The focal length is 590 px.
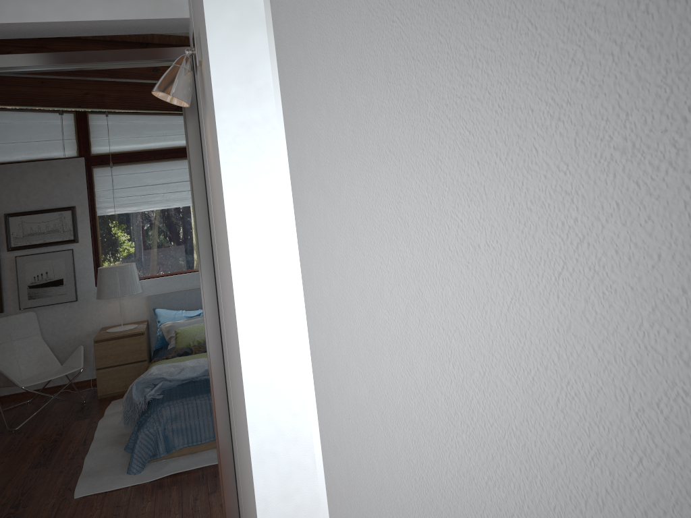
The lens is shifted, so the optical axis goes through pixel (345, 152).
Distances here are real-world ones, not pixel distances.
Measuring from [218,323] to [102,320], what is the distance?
415 centimetres

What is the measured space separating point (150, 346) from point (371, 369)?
603 centimetres

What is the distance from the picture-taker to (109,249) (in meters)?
5.95

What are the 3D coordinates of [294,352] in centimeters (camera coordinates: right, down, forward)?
(-13, 50, 148)

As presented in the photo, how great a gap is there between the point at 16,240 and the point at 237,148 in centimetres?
505

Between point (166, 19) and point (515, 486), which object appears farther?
point (166, 19)

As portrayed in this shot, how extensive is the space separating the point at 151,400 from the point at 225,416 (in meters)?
2.12

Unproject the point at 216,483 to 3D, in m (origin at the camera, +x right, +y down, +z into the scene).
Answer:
(-0.70, 1.80, 3.19)

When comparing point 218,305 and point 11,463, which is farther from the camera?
point 11,463

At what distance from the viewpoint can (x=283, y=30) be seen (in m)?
0.57

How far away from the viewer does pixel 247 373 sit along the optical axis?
144cm

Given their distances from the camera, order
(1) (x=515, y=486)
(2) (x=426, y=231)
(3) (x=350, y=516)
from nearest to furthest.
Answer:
(1) (x=515, y=486)
(2) (x=426, y=231)
(3) (x=350, y=516)

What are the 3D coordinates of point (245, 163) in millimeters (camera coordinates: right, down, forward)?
(-255, 29, 1501)

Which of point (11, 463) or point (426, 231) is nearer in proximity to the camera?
point (426, 231)

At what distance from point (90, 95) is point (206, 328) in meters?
4.62

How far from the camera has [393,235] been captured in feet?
1.08

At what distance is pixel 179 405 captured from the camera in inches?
146

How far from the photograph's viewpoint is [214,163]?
1670 mm

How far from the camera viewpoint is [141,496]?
10.3ft

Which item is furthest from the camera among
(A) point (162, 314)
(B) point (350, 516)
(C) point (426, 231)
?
(A) point (162, 314)

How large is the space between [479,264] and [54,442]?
487 cm

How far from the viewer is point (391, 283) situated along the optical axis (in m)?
0.34

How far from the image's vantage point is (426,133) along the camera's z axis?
0.27 metres
